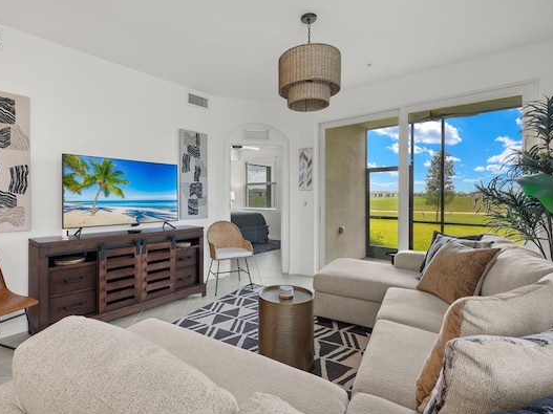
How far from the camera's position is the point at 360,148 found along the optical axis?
458cm

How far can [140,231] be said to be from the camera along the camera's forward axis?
3179 mm

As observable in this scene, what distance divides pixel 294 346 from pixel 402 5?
109 inches

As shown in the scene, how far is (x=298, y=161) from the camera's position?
15.7 feet

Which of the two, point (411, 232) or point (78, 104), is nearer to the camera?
point (78, 104)

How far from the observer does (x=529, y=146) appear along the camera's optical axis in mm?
3327

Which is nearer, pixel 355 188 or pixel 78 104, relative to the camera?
pixel 78 104

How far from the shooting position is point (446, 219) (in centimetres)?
387

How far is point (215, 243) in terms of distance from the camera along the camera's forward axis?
14.1 ft

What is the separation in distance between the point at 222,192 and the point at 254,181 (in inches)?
148

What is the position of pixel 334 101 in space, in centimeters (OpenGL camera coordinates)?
(84, 157, -447)

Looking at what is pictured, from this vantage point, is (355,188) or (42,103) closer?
(42,103)

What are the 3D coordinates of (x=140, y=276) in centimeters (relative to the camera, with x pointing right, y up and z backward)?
(-143, -72, -303)

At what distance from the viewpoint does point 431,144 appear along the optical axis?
394 centimetres

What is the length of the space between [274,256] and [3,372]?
443 cm

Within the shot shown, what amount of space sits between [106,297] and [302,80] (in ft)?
8.58

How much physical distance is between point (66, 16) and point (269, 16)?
5.68ft

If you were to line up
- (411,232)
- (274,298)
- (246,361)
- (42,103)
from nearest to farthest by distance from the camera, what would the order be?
(246,361)
(274,298)
(42,103)
(411,232)

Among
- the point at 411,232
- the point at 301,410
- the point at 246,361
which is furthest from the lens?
the point at 411,232

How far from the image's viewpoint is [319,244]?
4762 mm

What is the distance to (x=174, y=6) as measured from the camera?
2355mm

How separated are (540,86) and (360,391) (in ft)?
12.0

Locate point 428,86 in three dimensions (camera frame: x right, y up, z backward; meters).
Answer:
(1.86, 1.49, -3.82)
